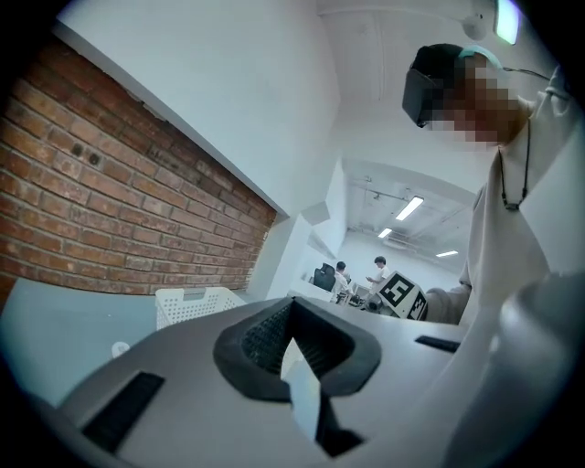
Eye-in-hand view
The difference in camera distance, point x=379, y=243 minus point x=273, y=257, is 4415 millimeters.
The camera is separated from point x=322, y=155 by 1123 millimeters.
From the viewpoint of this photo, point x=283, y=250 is 1032 millimeters away.
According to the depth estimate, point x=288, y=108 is 658 millimeters from the camera.
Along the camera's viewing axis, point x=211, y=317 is 68 millimeters out.
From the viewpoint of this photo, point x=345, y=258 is 5776 millimeters away.
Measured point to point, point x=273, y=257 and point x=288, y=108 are 1017 millimeters apart.
